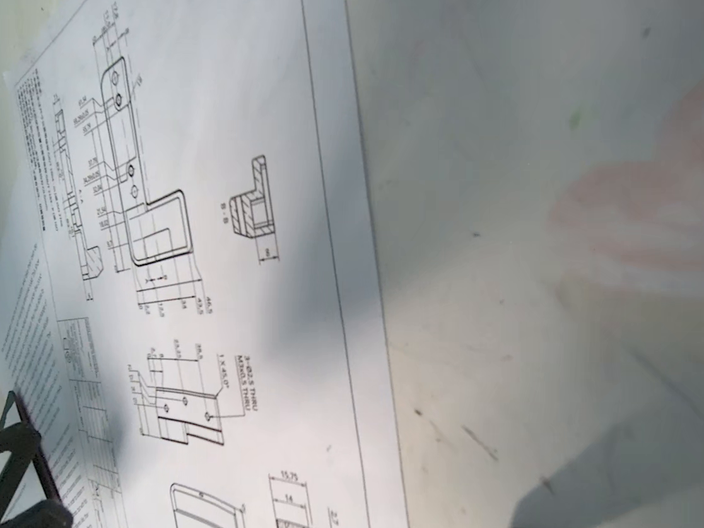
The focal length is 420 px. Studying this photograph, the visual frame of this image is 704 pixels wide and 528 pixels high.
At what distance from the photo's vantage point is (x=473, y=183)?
9.2cm

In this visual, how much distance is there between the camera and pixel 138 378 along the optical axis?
0.178 m

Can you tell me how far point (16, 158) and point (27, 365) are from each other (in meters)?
0.121

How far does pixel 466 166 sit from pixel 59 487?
303 millimetres

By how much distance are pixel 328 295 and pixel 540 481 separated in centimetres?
6.4

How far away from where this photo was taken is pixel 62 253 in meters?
0.211

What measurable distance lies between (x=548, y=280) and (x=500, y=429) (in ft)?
0.105

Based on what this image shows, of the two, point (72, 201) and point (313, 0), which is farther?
point (72, 201)

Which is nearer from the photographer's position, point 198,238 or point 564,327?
point 564,327

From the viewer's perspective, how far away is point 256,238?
0.424 ft

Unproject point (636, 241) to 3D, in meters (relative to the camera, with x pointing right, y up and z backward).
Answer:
(0.049, 0.003, -0.077)

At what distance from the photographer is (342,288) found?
113mm

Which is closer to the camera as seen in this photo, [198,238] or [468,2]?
[468,2]

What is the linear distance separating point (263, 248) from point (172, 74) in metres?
0.067

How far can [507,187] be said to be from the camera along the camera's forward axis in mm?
88

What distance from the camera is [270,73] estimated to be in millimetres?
122

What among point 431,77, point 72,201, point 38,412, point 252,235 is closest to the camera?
point 431,77

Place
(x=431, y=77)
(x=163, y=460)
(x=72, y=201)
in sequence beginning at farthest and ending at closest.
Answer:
(x=72, y=201)
(x=163, y=460)
(x=431, y=77)

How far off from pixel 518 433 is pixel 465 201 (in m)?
0.047

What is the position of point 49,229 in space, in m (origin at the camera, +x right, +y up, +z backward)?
(-0.159, 0.016, -0.217)

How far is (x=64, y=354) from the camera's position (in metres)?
0.222

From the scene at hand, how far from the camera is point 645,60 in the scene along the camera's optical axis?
76 millimetres

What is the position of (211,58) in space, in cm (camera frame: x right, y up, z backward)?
(-4.3, 5.8, -13.5)
